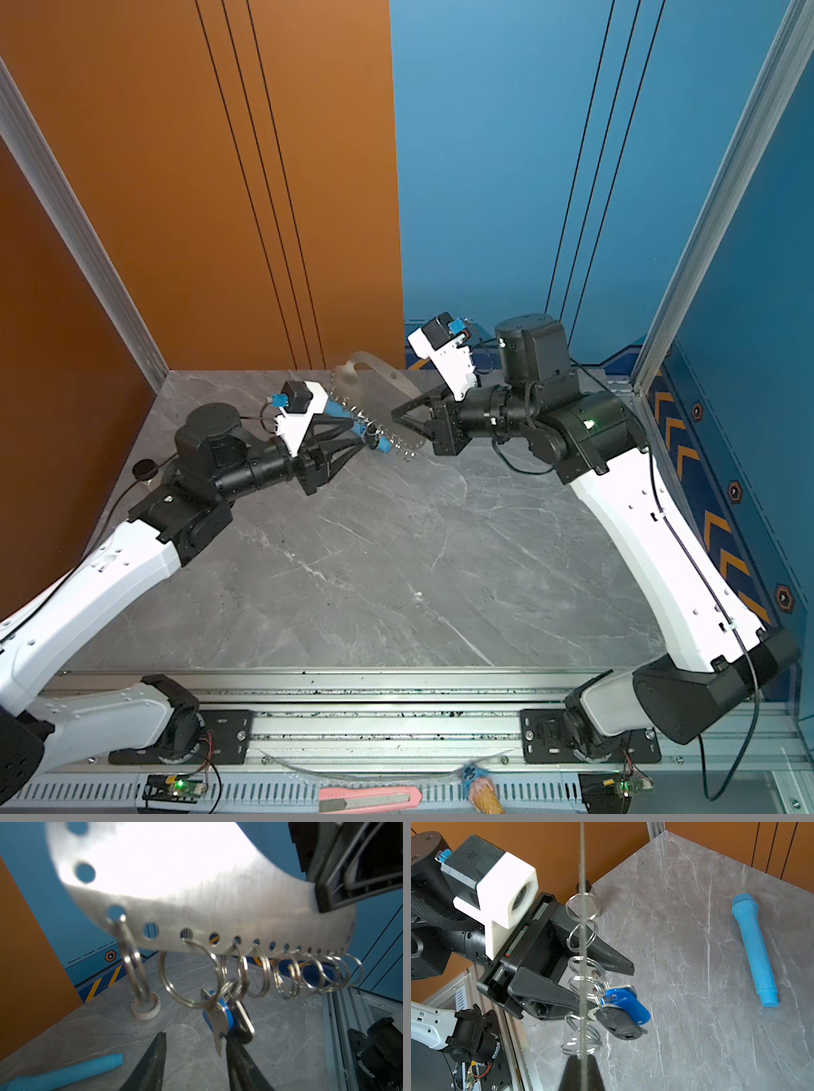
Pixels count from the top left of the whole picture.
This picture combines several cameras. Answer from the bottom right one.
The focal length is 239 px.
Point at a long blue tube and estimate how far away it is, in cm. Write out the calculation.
Location: (753, 950)
Endpoints: (741, 893), (768, 1007)
Size in pixels = √((768 − 741)² + (1007 − 893)²) = 117 px
Actual size ≈ 23.0 cm
Depth = focal length × actual size / size in pixels = 239 × 23.0 / 117 = 47.0 cm
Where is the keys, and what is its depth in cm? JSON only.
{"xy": [621, 1009], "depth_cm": 16.9}
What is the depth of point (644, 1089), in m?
0.430
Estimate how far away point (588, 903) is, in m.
0.690
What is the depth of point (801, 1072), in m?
0.367
